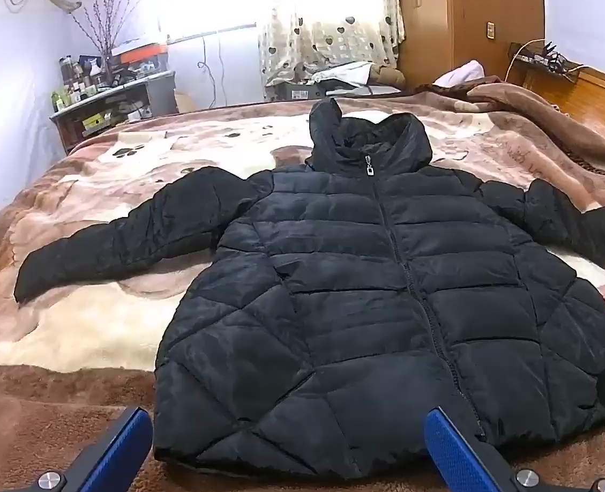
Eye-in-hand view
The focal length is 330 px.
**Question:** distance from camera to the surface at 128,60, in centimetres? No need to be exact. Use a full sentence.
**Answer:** The camera sees the surface at 128,60 at a depth of 170 cm.

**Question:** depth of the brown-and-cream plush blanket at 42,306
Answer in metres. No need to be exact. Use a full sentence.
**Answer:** The estimated depth of the brown-and-cream plush blanket at 42,306 from the camera is 0.39 m.

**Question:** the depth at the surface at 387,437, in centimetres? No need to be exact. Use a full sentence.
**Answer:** In camera coordinates, the surface at 387,437 has a depth of 20 cm.

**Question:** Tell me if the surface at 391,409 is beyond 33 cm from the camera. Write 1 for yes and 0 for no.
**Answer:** 0

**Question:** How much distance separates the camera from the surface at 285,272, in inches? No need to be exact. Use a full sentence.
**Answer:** The surface at 285,272 is at a depth of 15 in.

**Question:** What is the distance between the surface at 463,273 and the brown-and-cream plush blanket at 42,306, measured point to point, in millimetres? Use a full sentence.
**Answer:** The real-world distance between the surface at 463,273 and the brown-and-cream plush blanket at 42,306 is approximately 597 mm.

